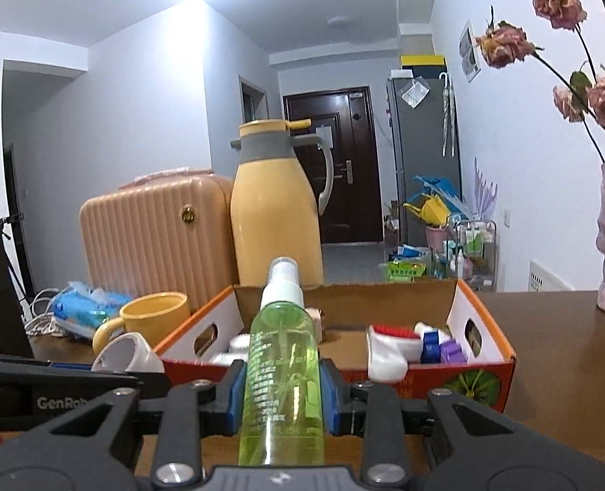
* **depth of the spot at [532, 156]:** 126 centimeters
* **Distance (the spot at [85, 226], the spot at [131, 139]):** 270 centimeters
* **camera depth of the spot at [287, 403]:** 11 centimeters
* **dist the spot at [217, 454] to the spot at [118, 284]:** 44 centimeters
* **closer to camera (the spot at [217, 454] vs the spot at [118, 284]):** the spot at [217, 454]
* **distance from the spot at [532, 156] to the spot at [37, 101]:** 457 centimeters
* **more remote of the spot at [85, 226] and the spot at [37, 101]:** the spot at [37, 101]
